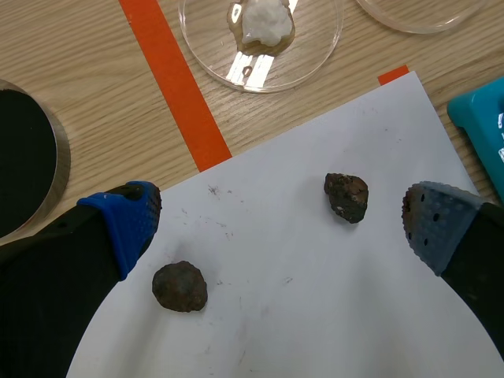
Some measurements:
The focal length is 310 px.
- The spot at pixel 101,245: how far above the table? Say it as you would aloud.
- Three inches
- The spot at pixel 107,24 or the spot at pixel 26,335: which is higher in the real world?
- The spot at pixel 26,335
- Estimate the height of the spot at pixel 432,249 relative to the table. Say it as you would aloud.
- Three inches
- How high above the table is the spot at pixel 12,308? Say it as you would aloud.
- Four inches
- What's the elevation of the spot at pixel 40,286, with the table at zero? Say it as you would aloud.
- Four inches
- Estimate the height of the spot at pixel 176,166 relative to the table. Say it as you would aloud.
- Zero inches
